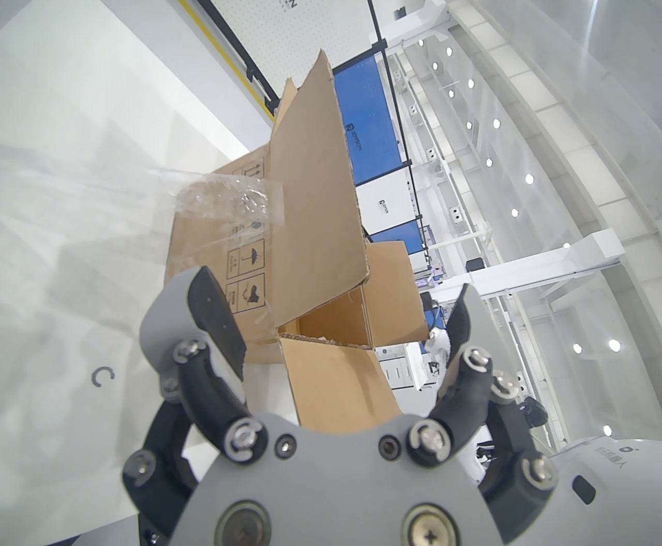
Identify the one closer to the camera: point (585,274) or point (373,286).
Point (373,286).
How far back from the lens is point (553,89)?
4.27 m.
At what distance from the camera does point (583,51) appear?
3.37 m.
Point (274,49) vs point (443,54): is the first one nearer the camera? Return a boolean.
True
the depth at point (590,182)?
3.95 m.
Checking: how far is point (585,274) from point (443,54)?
6.38 m.
